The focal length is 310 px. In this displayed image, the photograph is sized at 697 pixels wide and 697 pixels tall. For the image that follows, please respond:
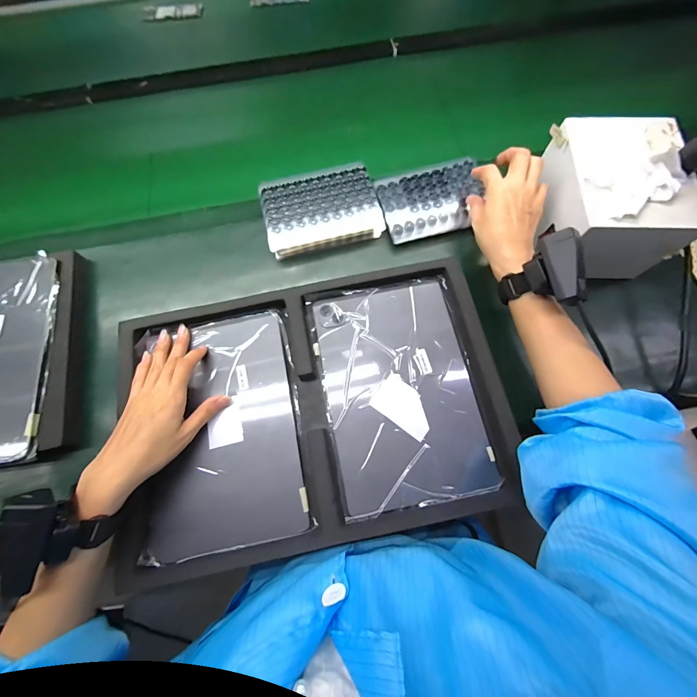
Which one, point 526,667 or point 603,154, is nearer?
point 526,667

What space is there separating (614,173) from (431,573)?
1.424 feet

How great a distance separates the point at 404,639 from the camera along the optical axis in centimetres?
20.3

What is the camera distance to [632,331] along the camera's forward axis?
0.431 meters

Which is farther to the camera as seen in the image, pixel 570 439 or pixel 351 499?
pixel 351 499

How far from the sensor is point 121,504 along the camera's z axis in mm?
292

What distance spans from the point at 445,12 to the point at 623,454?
1.137 m

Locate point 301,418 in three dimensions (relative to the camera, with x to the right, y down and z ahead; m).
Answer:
(-0.055, 0.082, 0.367)

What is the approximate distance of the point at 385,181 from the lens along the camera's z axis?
0.448 meters

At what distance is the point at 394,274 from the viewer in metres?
0.398

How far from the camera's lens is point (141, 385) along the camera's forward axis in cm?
35.0

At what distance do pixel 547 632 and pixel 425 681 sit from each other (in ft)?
0.244

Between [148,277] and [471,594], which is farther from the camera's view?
[148,277]

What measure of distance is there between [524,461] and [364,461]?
0.516ft

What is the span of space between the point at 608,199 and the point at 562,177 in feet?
0.213

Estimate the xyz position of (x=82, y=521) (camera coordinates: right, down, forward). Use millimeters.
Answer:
(-224, 145, 265)

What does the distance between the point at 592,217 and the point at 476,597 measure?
14.66 inches

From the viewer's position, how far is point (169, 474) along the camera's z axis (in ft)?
1.103

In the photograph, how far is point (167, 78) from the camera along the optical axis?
0.582 metres

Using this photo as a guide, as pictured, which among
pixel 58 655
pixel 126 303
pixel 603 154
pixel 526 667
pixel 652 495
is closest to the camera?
pixel 526 667

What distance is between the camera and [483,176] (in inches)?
15.16

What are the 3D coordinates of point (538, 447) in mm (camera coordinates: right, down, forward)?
(168, 88, 279)

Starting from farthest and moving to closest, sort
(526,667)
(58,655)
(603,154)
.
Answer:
(603,154) → (58,655) → (526,667)
